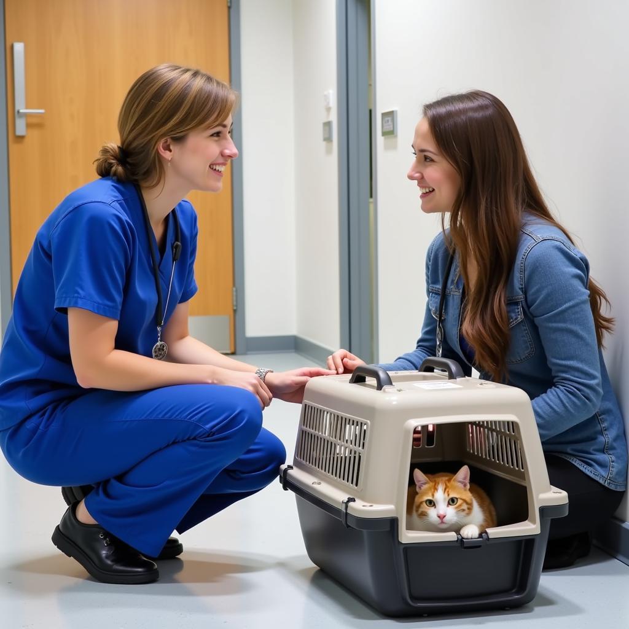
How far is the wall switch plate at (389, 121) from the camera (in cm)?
396.5
